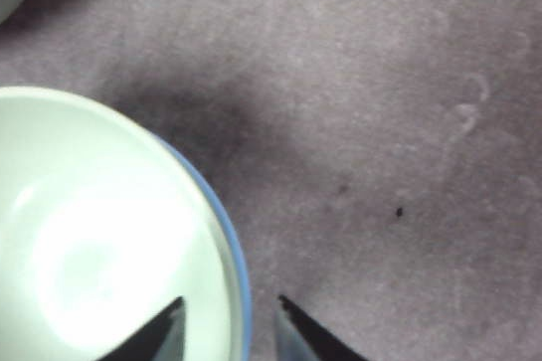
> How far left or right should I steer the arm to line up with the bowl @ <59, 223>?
left 76 mm
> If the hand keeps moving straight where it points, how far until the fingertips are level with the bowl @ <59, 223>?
around 70 mm
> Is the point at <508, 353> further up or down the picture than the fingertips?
down
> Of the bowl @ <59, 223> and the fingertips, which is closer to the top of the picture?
the bowl @ <59, 223>
